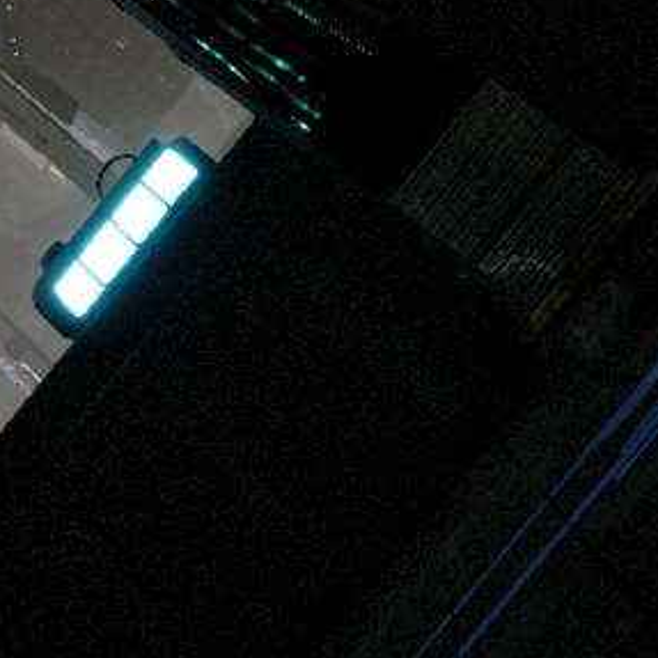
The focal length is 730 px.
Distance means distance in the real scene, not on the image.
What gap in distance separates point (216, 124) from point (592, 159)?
199 ft

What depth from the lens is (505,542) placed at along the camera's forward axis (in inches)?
88.8

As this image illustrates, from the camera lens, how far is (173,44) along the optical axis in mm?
3366

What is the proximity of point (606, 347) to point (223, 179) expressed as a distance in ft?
7.05

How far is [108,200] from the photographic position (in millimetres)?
4066

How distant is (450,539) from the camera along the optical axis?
2.97 metres

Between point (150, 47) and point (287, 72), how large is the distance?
1036 inches

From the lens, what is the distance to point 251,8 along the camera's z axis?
11.0ft

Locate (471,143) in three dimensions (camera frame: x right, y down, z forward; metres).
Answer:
(0.55, -0.76, 2.93)

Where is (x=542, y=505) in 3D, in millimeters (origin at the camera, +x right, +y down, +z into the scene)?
(558, 456, 2194)

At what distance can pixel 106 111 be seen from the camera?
30183 millimetres

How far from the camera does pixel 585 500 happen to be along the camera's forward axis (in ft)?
6.20

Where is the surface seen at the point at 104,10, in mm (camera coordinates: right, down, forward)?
(-7714, -10927, 22979)

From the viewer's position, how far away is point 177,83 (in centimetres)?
3039

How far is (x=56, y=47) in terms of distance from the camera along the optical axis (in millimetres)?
24060
